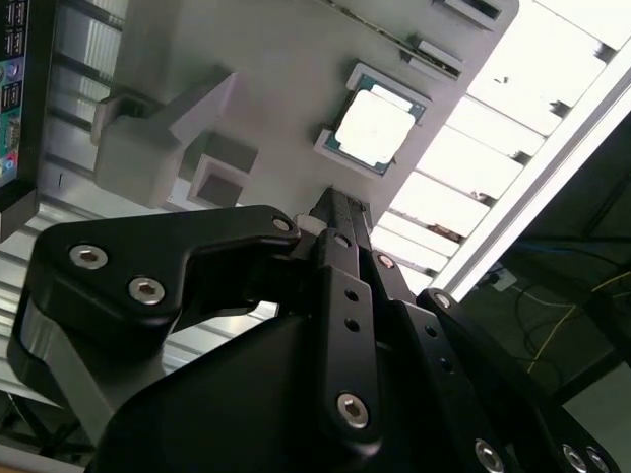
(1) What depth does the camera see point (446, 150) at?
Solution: About 29.6 cm.
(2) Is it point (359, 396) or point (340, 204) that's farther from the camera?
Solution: Point (340, 204).
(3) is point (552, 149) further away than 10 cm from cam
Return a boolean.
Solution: True
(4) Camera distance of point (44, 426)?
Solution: About 179.2 cm.
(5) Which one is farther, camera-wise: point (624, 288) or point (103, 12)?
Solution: Point (624, 288).
